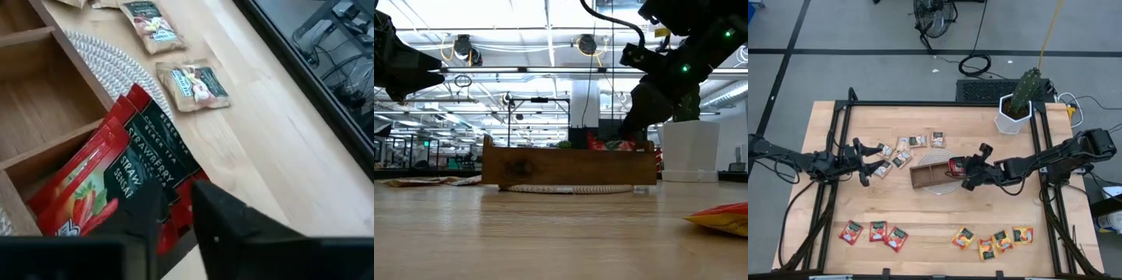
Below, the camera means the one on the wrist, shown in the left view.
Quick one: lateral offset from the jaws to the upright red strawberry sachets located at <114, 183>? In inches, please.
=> Left 1.2 inches.
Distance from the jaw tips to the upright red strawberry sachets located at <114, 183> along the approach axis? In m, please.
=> 0.022 metres.
